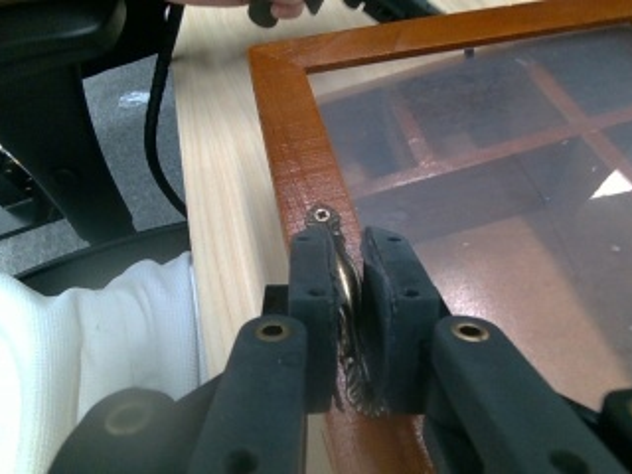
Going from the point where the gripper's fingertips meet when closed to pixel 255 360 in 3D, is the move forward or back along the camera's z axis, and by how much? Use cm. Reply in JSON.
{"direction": "back", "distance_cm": 4.9}

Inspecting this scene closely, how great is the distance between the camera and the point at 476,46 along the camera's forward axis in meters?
0.217

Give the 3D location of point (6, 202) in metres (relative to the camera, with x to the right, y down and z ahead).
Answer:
(-0.962, -0.107, 1.308)

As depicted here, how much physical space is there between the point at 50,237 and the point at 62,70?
43.74 inches

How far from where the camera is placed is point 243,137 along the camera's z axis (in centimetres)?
29.3

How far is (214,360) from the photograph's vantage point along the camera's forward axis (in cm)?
20.6

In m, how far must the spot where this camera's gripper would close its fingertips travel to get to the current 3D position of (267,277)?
0.120

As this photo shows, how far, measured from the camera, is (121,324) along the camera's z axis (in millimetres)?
312

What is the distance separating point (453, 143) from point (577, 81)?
0.245 ft

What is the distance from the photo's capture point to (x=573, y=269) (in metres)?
0.157

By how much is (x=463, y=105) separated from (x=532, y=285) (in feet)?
0.299

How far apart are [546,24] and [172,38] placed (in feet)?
0.932

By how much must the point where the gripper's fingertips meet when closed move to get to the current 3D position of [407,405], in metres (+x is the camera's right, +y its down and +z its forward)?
(0.012, 0.027, -0.028)

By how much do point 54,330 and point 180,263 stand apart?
0.105 metres

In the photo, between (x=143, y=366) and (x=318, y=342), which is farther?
(x=143, y=366)

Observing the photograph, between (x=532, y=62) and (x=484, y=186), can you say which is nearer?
(x=484, y=186)

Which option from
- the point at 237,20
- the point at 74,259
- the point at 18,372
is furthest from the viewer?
the point at 74,259

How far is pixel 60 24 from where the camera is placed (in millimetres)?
282

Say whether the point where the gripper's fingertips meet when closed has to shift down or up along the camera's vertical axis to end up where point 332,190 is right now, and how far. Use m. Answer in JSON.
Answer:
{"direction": "up", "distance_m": 0.023}

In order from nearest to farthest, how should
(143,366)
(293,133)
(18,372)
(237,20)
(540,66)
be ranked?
(293,133) < (540,66) < (18,372) < (143,366) < (237,20)

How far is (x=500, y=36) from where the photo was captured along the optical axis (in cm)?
21.6

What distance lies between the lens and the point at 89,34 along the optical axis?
0.283 meters

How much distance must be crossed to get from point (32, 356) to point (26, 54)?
0.648ft

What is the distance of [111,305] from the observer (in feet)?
1.071

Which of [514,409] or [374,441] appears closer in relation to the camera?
[514,409]

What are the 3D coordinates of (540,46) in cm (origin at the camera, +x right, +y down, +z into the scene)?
(11.4, -9.7, 21.9)

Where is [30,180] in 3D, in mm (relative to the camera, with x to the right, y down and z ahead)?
(-908, -179, 1339)
